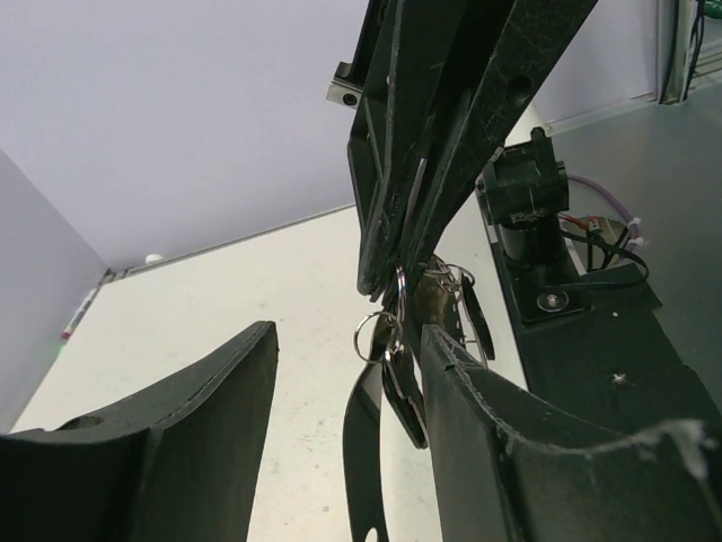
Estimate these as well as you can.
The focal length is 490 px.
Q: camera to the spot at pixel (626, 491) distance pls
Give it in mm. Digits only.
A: 37
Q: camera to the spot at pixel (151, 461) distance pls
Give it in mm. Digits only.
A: 64
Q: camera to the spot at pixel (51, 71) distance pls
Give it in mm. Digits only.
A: 748
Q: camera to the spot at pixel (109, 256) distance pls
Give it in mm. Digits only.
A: 981
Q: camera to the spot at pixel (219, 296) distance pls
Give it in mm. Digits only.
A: 749
